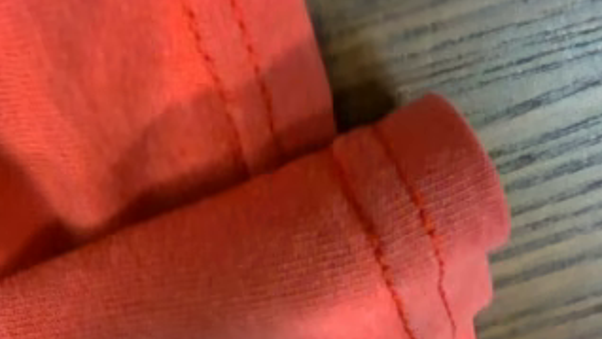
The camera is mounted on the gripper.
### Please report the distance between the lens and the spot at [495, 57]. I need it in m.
It's roughly 0.089 meters from the lens.

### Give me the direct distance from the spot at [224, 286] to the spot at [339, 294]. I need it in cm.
My estimate is 1.6 centimeters.

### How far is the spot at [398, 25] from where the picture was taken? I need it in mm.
Roughly 85 millimeters from the viewpoint.

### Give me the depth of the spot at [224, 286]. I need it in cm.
The depth is 8.3 centimeters.

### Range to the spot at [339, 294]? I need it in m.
That's 0.083 meters.

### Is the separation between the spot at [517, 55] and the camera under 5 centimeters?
Nope

